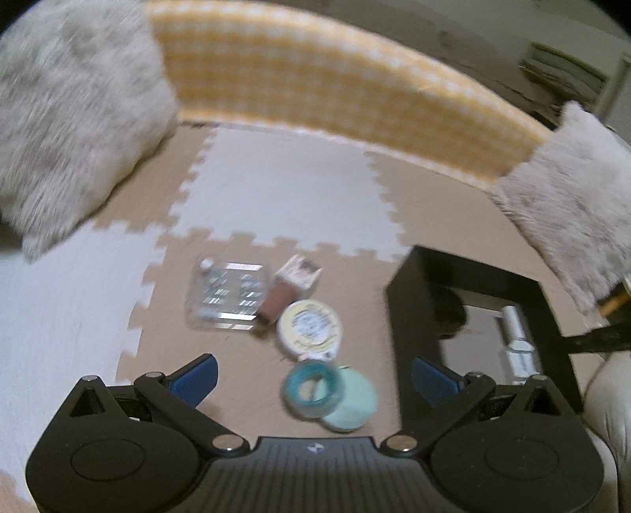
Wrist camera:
Q: Give me the range from the camera to the spot at (366,250).
A: 338 millimetres
Q: What's the distance to the spot at (205,309) from the camera position?
A: 240 millimetres
Q: For my depth test, please say which of the spot at (420,90) and the spot at (178,315) is the farther object.
A: the spot at (420,90)
Q: If you measured from the camera, how much farther would the spot at (148,66) be than the spot at (268,312)?
A: 41 millimetres
Q: Let me know the depth of the spot at (255,258).
A: 289 millimetres
Q: Estimate the distance that separates the spot at (366,250) and the spot at (178,315).
A: 217 millimetres
